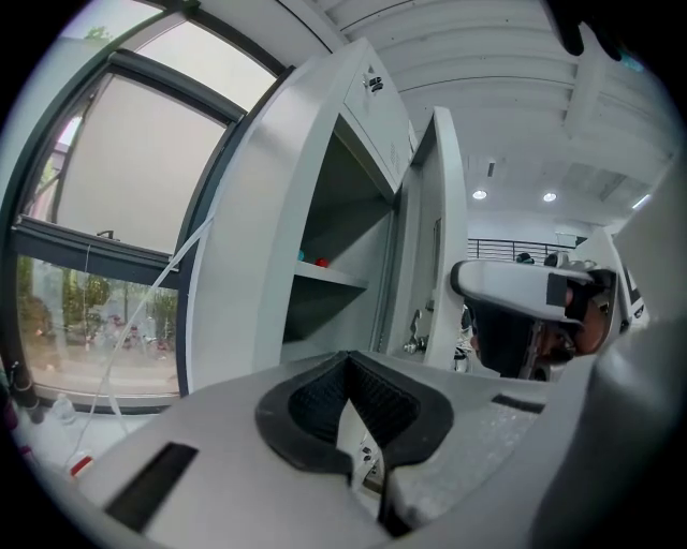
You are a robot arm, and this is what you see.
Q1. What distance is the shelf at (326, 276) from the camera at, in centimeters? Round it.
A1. The camera is 26 cm from the shelf at (326, 276).

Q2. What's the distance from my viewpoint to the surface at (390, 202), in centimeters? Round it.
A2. The camera is 39 cm from the surface at (390, 202).

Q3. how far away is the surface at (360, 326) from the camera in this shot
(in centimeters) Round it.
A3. About 39 cm from the camera.

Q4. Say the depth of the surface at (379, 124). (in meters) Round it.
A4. It's about 0.27 m away.

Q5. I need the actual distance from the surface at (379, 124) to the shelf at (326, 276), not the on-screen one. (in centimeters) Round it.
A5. 34 cm or so.

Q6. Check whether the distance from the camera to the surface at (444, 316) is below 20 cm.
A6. yes

